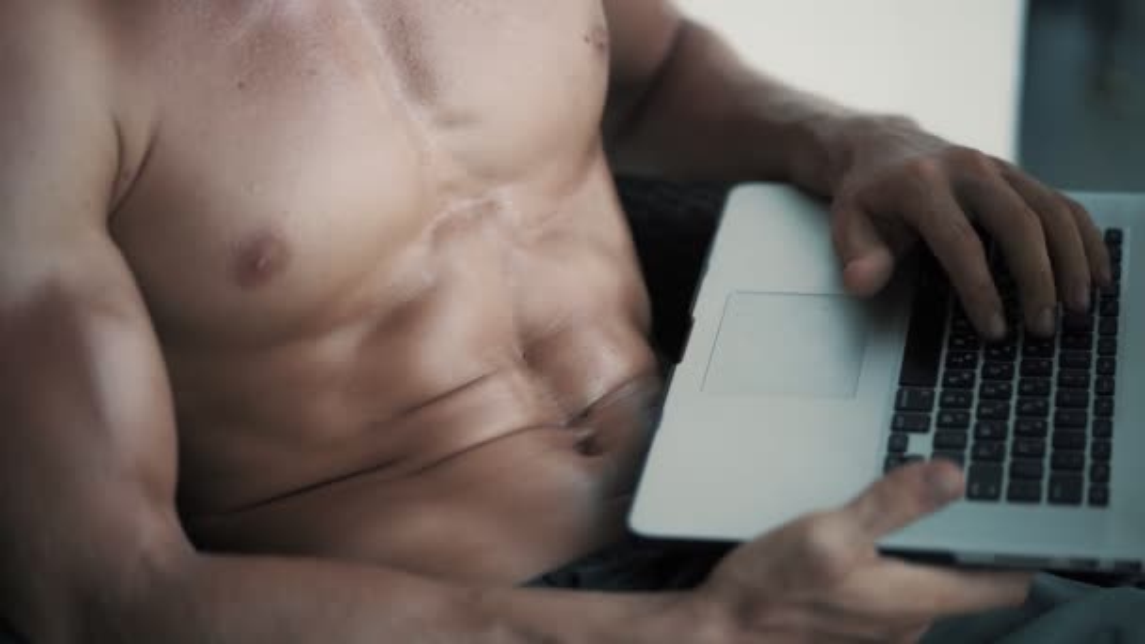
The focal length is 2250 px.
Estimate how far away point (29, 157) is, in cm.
106.8
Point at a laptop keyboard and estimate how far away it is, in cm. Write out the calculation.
Location: (1012, 396)
Edges: (903, 360), (1112, 426)
Apparent span = √((1112 − 903)² + (426 − 360)²) = 219 px
Physical span ≈ 11.0 cm
Depth = focal length × physical span ÷ apparent span = 2250 × 11.0 ÷ 219 = 113.0 cm
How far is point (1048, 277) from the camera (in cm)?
115.7
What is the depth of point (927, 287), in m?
1.226
